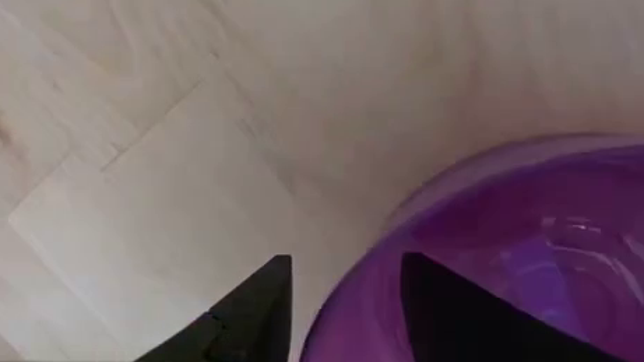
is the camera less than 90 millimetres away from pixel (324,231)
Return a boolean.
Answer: False
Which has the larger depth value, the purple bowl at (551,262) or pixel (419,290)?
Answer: The purple bowl at (551,262)
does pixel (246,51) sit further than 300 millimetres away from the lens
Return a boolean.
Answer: False
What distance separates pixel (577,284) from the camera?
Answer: 124 millimetres
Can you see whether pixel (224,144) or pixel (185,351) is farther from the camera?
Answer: Pixel (224,144)
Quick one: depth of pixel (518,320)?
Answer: 71 millimetres
